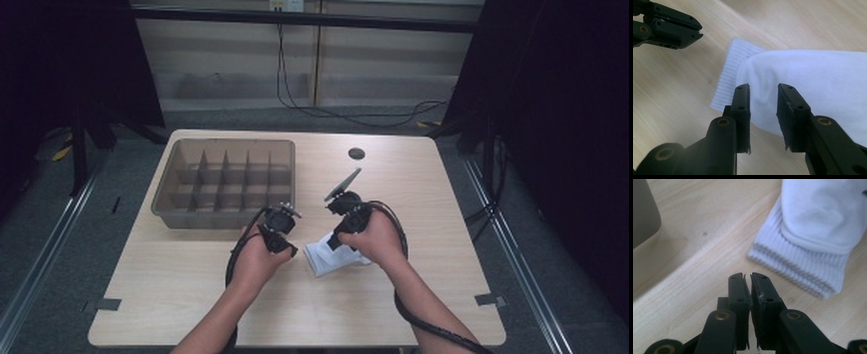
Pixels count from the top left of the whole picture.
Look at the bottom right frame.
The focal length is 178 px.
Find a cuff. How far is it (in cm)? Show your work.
Position in the image: (802, 268)
Opposite edges: (762, 227), (843, 278)
Size in the image = sqrt((843 - 762)**2 + (278 - 227)**2) = 96 px
Actual size ~ 7.5 cm
Distance from the camera = focal length * actual size / size in the image = 178 * 7.5 / 96 = 13.9 cm
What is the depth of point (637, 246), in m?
0.13
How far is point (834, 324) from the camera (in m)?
0.14
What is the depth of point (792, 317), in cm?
5.6
